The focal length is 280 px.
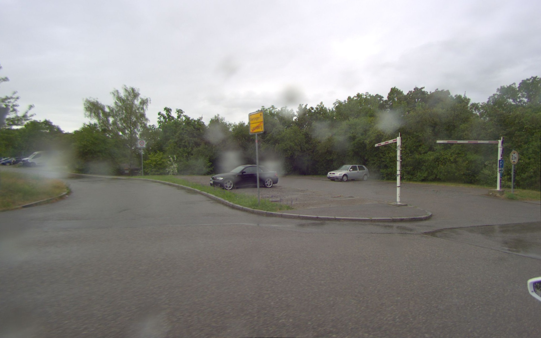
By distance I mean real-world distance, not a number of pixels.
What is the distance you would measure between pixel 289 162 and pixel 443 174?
640 inches

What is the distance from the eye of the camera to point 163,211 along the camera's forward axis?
790 cm

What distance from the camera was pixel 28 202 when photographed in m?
8.23

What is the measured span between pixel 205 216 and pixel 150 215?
4.74 feet

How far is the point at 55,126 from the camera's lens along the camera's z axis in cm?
7069

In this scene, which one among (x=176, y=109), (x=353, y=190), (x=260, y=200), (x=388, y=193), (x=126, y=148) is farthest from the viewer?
(x=176, y=109)

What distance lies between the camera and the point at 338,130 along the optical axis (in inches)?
1129

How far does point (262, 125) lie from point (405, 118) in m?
20.6

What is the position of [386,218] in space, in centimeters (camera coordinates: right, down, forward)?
(317, 127, 771)

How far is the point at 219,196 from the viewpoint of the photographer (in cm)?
1052

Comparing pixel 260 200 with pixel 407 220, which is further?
pixel 260 200

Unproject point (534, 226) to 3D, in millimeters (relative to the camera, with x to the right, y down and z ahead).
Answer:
(6854, 1404, 7251)

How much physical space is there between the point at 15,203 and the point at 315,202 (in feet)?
30.4

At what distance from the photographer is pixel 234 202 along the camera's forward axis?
928 centimetres

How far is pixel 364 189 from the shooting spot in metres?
15.1

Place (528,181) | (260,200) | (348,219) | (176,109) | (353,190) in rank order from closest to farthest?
(348,219), (260,200), (353,190), (528,181), (176,109)

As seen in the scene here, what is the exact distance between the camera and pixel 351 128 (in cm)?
2772

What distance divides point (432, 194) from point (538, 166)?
10.1 metres

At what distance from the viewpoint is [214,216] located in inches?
291

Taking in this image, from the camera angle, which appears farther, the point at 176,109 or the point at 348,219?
the point at 176,109

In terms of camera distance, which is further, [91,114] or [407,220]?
[91,114]

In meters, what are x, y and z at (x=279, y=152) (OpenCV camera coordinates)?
(0.82, -2.14, 32.56)

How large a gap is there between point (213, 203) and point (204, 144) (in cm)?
2876
